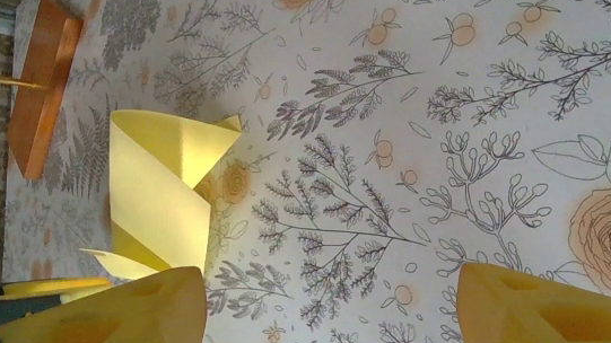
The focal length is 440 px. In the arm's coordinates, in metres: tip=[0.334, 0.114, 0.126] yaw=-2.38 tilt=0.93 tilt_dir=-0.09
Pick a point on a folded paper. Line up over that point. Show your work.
Folded paper: at (159, 187)
Spot straight below the gripper: (517, 248)
Gap right in the picture ≈ -0.187 m
Gap up in the picture ≈ 0.033 m
Picture right, in the arm's axes = (cos(yaw), sin(yaw)) = (cos(-2.38), sin(-2.38)) = (-0.724, -0.690)
Picture up, in the arm's axes = (-sin(yaw), cos(yaw)) = (0.690, -0.724)
Move = gap right × picture right + gap up × picture up = -0.187 × (-0.724, -0.690) + 0.033 × (0.690, -0.724) = (0.158, 0.105) m
Target = tip + move = (0.334, 0.114) + (0.158, 0.105) = (0.492, 0.219) m
Length of the move = √(0.158² + 0.105²) = 0.190 m
Lined up before the move (within 0.02 m)? 0.190 ≥ 0.02, so no
